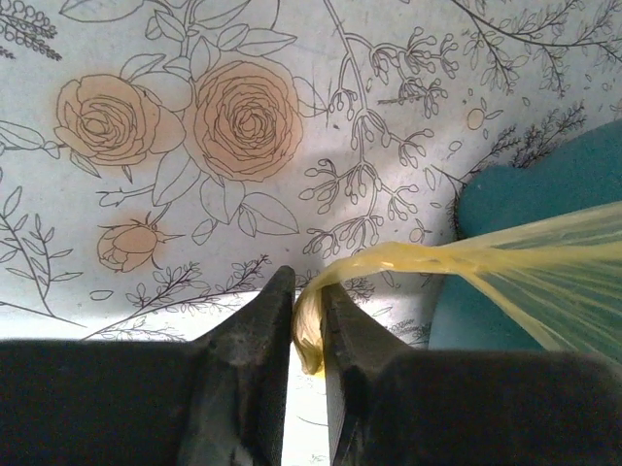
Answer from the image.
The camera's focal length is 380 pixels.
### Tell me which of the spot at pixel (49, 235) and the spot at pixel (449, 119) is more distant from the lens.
the spot at pixel (449, 119)

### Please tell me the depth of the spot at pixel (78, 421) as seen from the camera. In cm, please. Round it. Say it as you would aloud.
three centimetres

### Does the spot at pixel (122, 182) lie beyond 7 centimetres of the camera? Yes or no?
yes

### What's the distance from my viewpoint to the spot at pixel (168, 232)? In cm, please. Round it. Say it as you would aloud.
thirteen centimetres

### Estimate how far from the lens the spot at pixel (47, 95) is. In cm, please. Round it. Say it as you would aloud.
ten centimetres

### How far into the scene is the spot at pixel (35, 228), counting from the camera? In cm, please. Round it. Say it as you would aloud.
eleven centimetres

